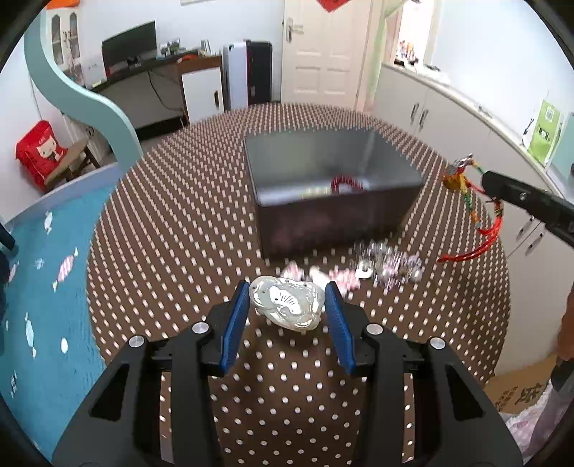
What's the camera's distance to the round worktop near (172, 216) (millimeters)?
~211 mm
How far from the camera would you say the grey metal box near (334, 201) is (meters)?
~0.15 m
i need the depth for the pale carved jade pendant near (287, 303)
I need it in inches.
~4 in
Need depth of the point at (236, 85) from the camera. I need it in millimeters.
~1334 mm
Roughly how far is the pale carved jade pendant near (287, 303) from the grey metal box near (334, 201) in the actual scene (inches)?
~3 in
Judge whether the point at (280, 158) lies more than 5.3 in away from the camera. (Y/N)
Y
